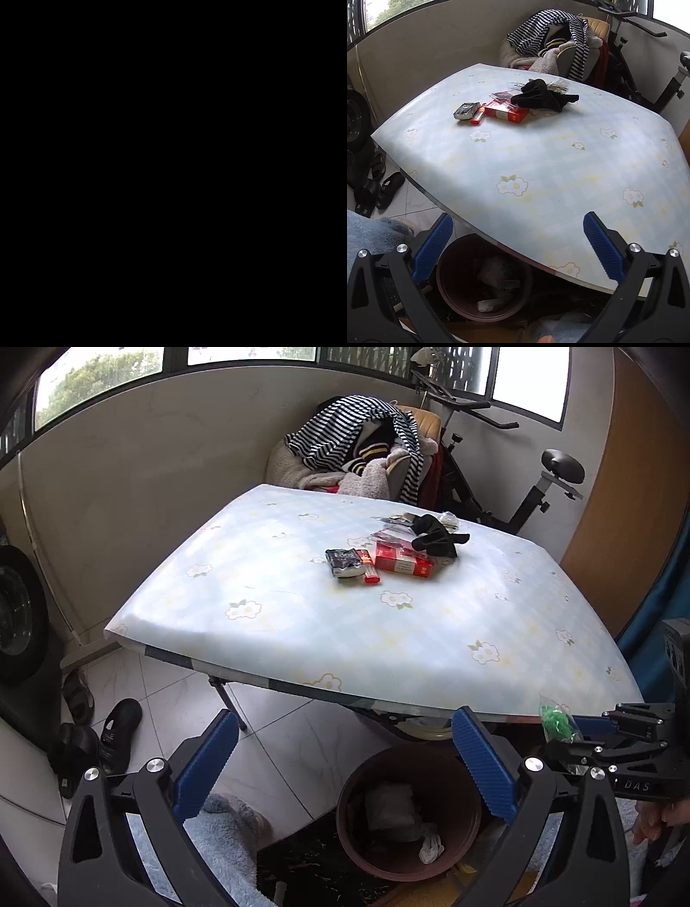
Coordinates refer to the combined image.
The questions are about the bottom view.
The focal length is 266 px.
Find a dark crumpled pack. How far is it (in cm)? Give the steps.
Pixel: (343, 561)
Edge pixels: (328, 565), (362, 560)
Size in the image = √((362 - 328)² + (565 - 560)²) = 34 px
Actual size ≈ 4.8 cm
Distance = focal length · actual size / size in the image = 266 · 4.8 / 34 = 37.6 cm
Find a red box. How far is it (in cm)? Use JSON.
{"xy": [403, 561], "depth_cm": 38.1}
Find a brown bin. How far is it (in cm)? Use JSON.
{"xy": [407, 810], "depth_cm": 46.6}
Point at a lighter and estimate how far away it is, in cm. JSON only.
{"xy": [369, 567], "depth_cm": 38.0}
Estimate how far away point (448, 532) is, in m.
0.45
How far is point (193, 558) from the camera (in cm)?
39.0
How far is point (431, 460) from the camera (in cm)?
82.6
